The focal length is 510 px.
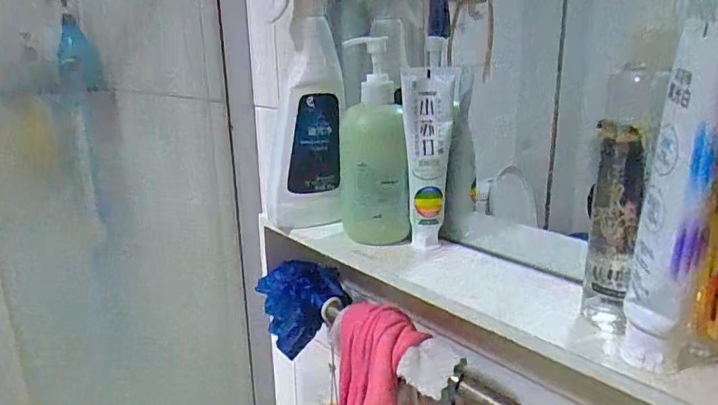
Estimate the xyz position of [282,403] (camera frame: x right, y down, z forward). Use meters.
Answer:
(-0.111, 0.290, 0.735)

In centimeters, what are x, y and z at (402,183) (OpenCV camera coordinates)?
(4.0, -1.8, 46.8)

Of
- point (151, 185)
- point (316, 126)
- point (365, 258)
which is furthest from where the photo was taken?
point (151, 185)

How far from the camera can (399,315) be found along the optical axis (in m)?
0.472

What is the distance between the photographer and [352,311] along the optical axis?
19.74 inches

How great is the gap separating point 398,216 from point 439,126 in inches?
3.57

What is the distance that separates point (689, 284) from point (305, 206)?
363 mm

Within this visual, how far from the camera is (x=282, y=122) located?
1.802 feet

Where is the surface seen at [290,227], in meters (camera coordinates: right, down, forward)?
(-0.073, 0.026, 0.544)

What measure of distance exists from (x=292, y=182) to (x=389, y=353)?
0.203 metres

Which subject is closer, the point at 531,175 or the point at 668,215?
the point at 668,215

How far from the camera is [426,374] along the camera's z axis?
1.379ft

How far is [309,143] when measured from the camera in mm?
531

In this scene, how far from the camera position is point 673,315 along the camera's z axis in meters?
0.275

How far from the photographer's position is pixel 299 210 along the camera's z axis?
543mm

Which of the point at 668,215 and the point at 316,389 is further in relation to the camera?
the point at 316,389

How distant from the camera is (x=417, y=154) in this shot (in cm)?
46.1

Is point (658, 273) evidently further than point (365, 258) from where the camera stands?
No

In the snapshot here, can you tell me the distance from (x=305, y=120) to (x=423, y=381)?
27.7 centimetres

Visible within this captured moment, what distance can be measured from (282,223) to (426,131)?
0.186 meters

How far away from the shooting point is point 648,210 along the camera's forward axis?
0.909 feet

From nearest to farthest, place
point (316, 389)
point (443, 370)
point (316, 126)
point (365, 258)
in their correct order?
point (443, 370), point (365, 258), point (316, 126), point (316, 389)

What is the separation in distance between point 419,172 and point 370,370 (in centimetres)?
18.1
